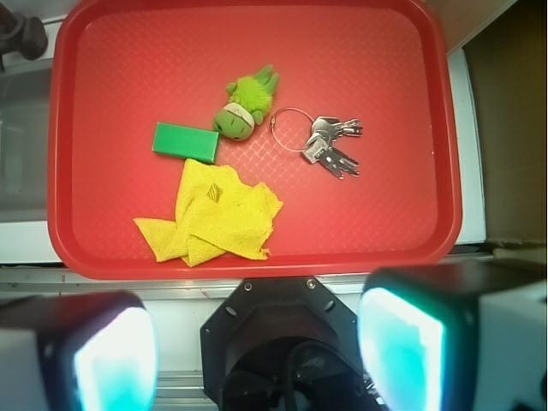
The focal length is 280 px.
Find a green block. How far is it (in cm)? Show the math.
Position in the image: (184, 141)
Endpoints: (154, 136), (218, 148)
Size in the image = √((218 − 154)² + (148 − 136)²) = 65 px
Actual size ≈ 6.3 cm
Depth = focal length × actual size ÷ size in the image = 280 × 6.3 ÷ 65 = 27.1 cm
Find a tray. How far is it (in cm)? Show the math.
Position in the image: (377, 51)
Endpoints: (49, 139), (456, 139)
Size in the image = 456 − 49 = 407 px
Actual size ≈ 40.8 cm
Depth = focal length × actual size ÷ size in the image = 280 × 40.8 ÷ 407 = 28.1 cm
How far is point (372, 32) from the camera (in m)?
0.290
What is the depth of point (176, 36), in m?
0.285
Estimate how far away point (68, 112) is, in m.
0.275
